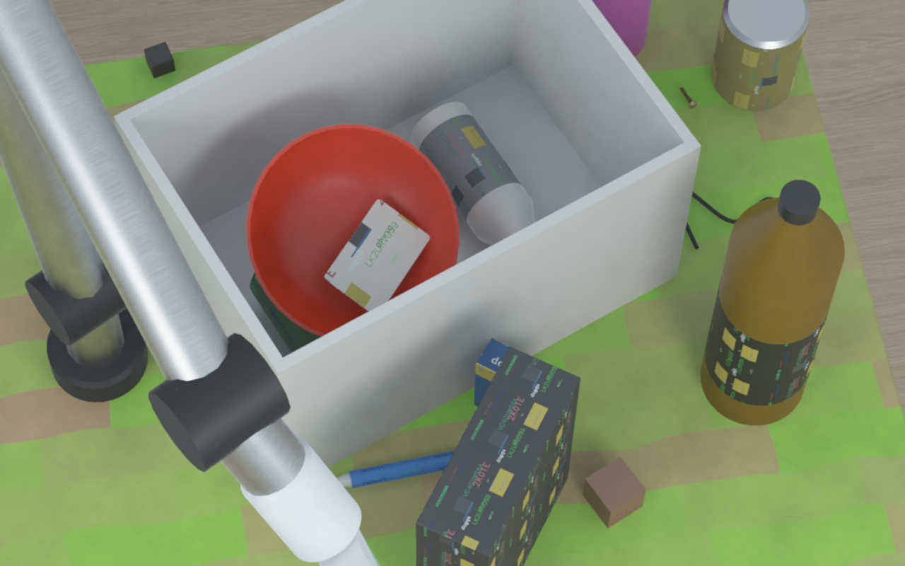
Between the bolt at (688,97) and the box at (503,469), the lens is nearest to the box.
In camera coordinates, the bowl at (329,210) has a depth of 2.16 meters.
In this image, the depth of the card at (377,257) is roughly 2.14 meters.
